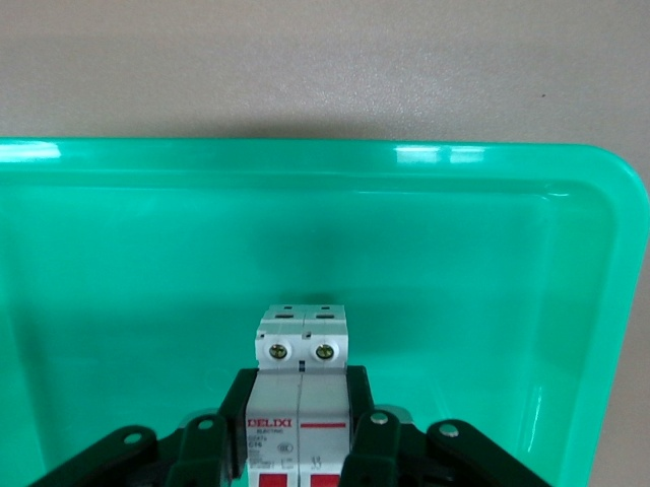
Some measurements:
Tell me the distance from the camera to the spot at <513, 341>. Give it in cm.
21.1cm
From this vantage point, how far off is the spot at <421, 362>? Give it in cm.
21.6cm
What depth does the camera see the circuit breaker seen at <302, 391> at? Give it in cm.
14.2cm
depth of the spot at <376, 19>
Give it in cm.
17.1cm
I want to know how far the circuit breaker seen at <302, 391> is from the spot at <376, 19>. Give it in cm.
15.8cm
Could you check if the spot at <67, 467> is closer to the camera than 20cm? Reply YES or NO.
YES
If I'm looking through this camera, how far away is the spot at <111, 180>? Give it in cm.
19.0cm
